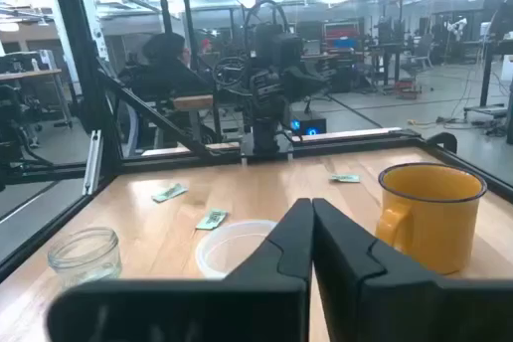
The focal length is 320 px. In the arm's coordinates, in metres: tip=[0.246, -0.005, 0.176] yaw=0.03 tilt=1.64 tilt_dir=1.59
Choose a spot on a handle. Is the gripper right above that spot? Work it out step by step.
Handle: at (391, 224)
Going straight down, the gripper lands: below the picture
Error right in the picture ≈ 0.090 m
Error up in the picture ≈ 0.191 m
Picture right, in the arm's axes = (cos(yaw), sin(yaw)) = (cos(0.03), sin(0.03)) = (1.000, 0.030)
Picture up, in the arm's axes = (-sin(yaw), cos(yaw)) = (-0.030, 1.000)
Move = error right × picture right + error up × picture up = 0.090 × (1.000, 0.030) + 0.191 × (-0.030, 1.000) = (0.084, 0.194) m
Target = tip + move = (0.246, -0.005) + (0.084, 0.194) = (0.330, 0.189) m
Distance to move = √(0.084² + 0.194²) = 0.211 m
Lined up (within 0.02 m)? 0.211 ≥ 0.02, so no
